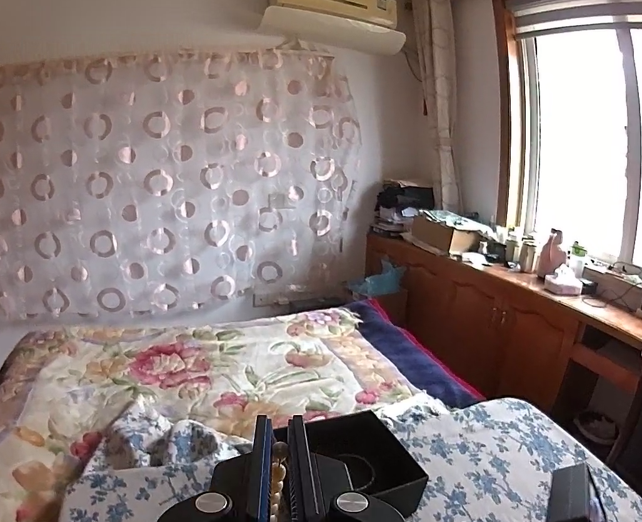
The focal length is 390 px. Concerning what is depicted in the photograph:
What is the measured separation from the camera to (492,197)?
2.06 metres

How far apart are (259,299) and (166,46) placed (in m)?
1.60

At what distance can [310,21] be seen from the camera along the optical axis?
1906 millimetres

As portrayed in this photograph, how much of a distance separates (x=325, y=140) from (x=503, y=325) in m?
1.42

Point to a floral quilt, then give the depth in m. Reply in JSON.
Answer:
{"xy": [187, 369], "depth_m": 1.119}

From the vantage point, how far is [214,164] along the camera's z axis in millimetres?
2006

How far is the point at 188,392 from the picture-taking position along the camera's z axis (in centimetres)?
99.5

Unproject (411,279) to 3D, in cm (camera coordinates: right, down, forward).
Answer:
(50.4, 9.4, 211.8)

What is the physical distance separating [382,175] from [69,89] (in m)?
1.94

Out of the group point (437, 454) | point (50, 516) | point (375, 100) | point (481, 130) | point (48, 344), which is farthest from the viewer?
point (375, 100)

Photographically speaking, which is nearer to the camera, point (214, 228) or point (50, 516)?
point (50, 516)

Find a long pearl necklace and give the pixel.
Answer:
(276, 491)

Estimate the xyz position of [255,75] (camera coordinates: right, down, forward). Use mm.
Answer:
(-338, -1068, 1994)

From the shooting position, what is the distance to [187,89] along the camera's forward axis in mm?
1858

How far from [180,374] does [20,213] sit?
55.20 inches

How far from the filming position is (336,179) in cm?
230.8

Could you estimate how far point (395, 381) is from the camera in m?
1.13

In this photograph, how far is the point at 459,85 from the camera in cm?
215.7

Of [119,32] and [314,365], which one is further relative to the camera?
[119,32]
